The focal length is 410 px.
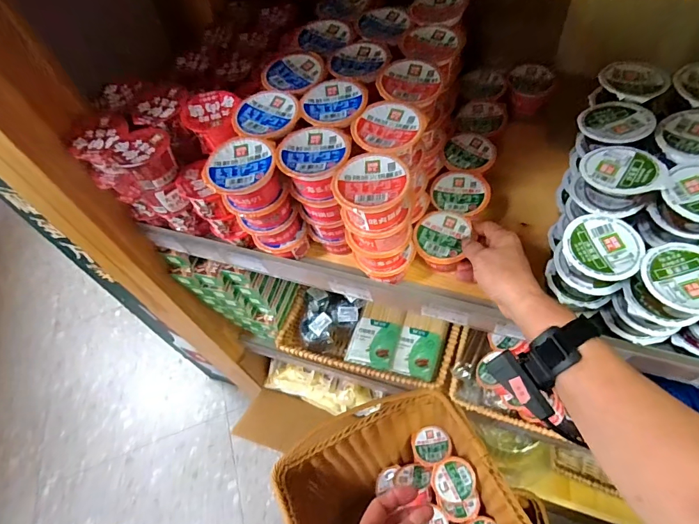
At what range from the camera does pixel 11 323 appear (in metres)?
1.83

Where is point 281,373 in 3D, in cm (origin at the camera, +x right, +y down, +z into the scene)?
(-16.8, 28.5, 106.4)

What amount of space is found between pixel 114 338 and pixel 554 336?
1775mm

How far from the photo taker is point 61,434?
1.51 meters

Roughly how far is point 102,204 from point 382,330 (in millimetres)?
508

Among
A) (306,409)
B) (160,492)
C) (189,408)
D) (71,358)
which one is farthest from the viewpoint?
(71,358)

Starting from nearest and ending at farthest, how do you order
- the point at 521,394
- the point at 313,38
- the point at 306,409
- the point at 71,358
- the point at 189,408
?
the point at 521,394 < the point at 313,38 < the point at 306,409 < the point at 189,408 < the point at 71,358

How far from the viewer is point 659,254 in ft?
1.15

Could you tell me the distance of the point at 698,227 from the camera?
338mm

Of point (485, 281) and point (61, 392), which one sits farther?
point (61, 392)

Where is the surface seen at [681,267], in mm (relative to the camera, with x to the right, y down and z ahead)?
(299, 5, 342)

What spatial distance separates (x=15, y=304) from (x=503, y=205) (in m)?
2.09

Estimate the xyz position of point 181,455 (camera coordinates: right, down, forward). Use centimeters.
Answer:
(-54.4, 63.9, 140.1)

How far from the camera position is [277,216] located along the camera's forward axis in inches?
19.03

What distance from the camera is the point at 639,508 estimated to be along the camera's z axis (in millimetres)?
284

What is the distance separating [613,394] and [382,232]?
0.24 m

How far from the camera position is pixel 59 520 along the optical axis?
1.36 meters

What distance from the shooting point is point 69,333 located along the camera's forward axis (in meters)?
1.75

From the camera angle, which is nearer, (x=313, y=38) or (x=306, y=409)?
(x=313, y=38)

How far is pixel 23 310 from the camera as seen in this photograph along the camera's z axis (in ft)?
6.04

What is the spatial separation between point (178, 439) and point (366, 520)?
1.26 metres

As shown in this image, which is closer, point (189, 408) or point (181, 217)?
point (181, 217)

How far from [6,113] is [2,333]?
1.77 m
